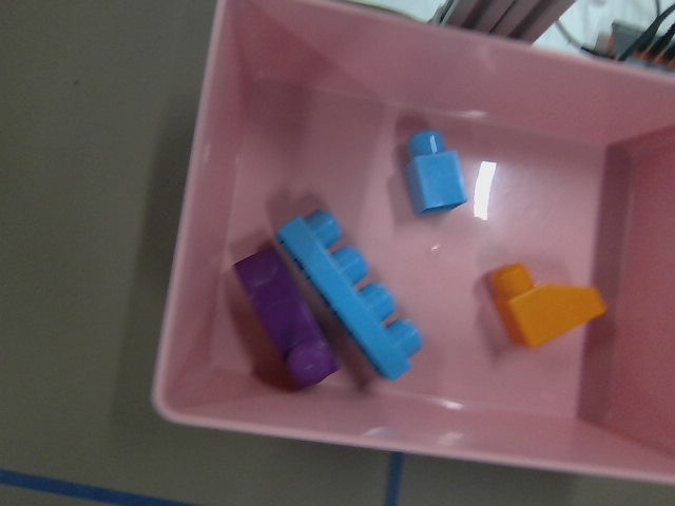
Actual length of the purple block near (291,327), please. approx. 3.7 inches
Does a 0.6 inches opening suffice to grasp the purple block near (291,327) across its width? no
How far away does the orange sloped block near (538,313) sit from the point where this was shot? approx. 13.8 inches
